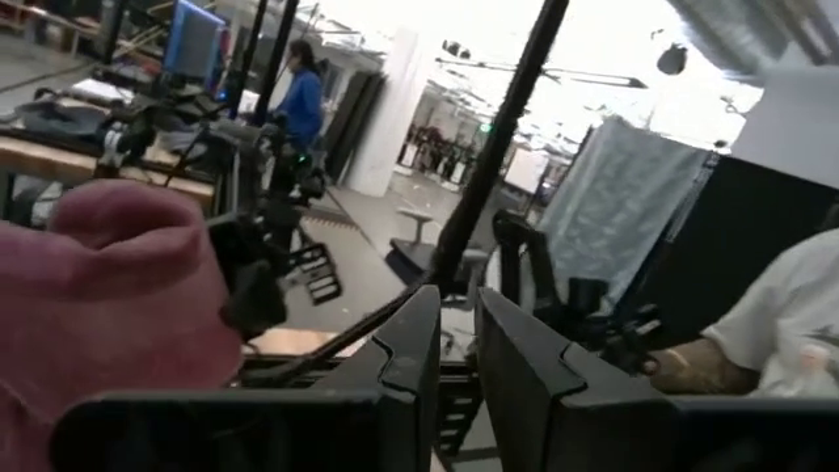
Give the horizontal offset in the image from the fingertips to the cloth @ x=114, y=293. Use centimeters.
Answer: left 20.9 cm
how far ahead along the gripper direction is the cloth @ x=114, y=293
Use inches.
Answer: 5.7 in
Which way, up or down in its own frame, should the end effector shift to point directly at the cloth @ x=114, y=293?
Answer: down
